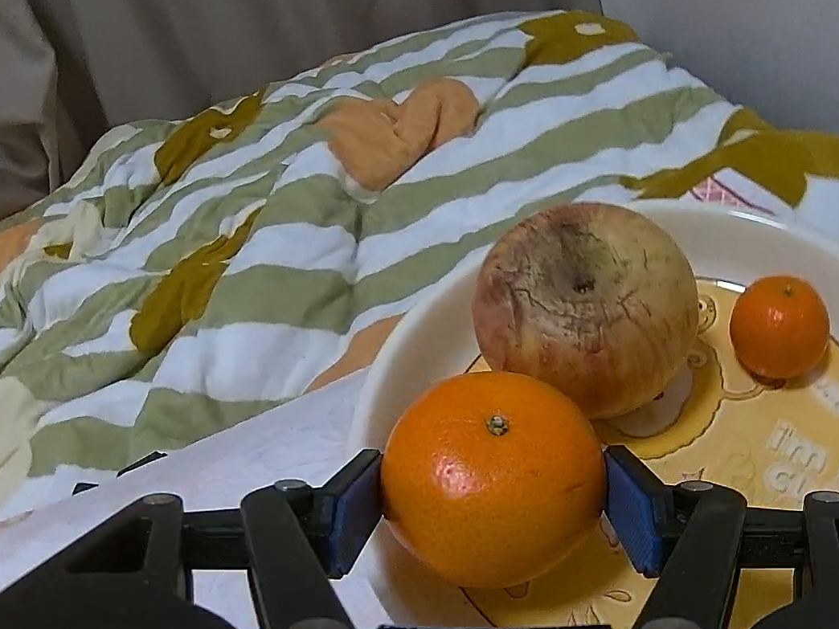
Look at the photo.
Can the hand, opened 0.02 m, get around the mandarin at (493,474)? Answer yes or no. No
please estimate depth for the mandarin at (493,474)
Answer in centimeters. It's about 12.7 cm away.
